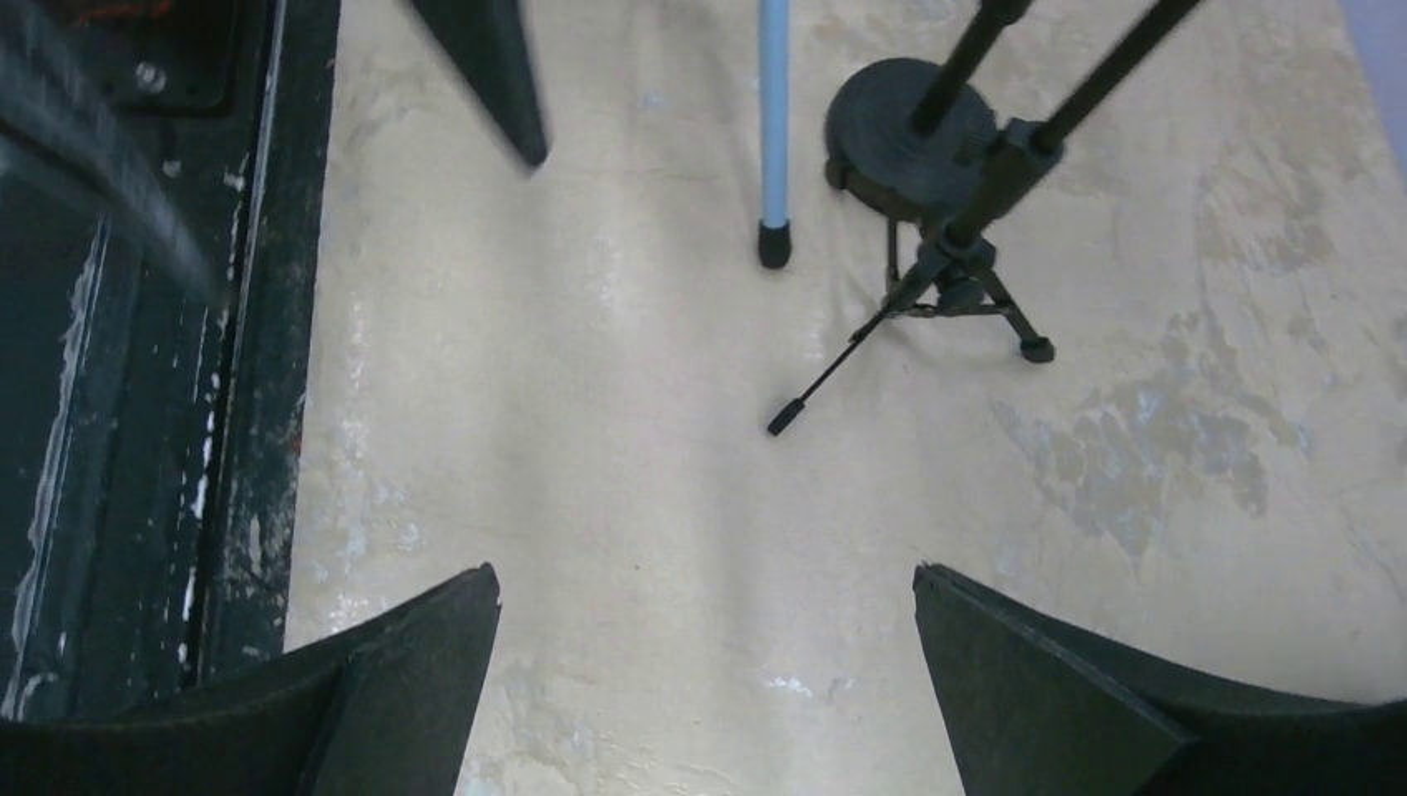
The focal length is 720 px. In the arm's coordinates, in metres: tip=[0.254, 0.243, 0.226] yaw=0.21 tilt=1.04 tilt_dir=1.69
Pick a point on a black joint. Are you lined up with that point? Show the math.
Black joint: pixel (774, 239)
Where the gripper would land if lowered vertically: (643, 610)
Gap right in the picture ≈ 0.066 m
Gap up in the picture ≈ 0.193 m
Picture right, in the arm's axes = (cos(yaw), sin(yaw)) = (cos(0.21), sin(0.21)) = (0.978, 0.208)
Picture up, in the arm's axes = (-sin(yaw), cos(yaw)) = (-0.208, 0.978)
Move = gap right × picture right + gap up × picture up = 0.066 × (0.978, 0.208) + 0.193 × (-0.208, 0.978) = (0.024, 0.202) m
Goal = tip + move = (0.254, 0.243) + (0.024, 0.202) = (0.278, 0.445) m
Distance to move = √(0.024² + 0.202²) = 0.203 m
Lined up (within 0.02 m)? 0.203 ≥ 0.02, so no
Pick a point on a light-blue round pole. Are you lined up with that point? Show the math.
Light-blue round pole: pixel (769, 73)
Where the gripper would land if lowered vertically: (643, 610)
Gap right in the picture ≈ 0.048 m
Gap up in the picture ≈ 0.235 m
Picture right, in the arm's axes = (cos(yaw), sin(yaw)) = (cos(0.21), sin(0.21)) = (0.978, 0.208)
Picture up, in the arm's axes = (-sin(yaw), cos(yaw)) = (-0.208, 0.978)
Move = gap right × picture right + gap up × picture up = 0.048 × (0.978, 0.208) + 0.235 × (-0.208, 0.978) = (-0.002, 0.240) m
Goal = tip + move = (0.254, 0.243) + (-0.002, 0.240) = (0.252, 0.483) m
Distance to move = √((-0.002)² + 0.240²) = 0.240 m
Lined up (within 0.02 m)? 0.240 ≥ 0.02, so no
